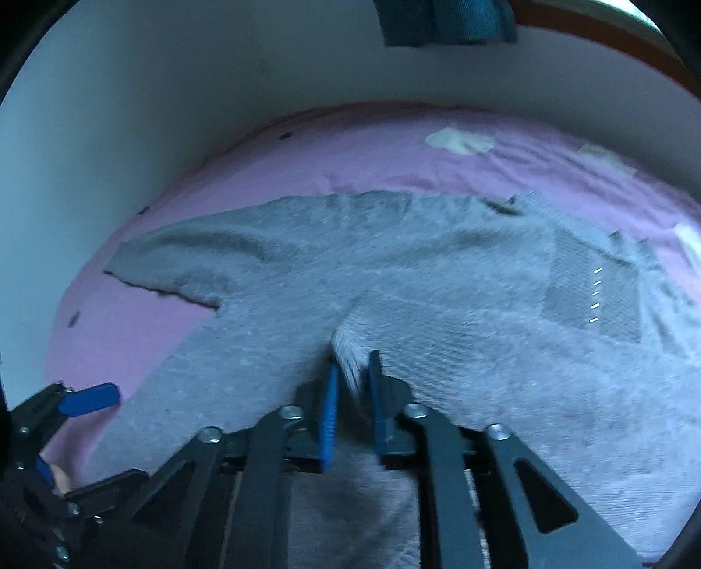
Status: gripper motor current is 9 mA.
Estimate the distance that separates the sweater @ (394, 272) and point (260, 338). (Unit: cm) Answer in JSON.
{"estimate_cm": 9.8}
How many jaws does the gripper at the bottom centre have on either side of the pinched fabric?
It has two jaws.
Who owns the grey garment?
I can't tell from the photo who owns it.
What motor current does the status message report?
It reports a motor current of 9 mA.
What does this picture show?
A black gripper with blue pads is at a fold of a grey knitted garment spread over a pink-purple cover with pale patches, with part of another blue-padded gripper at the left.
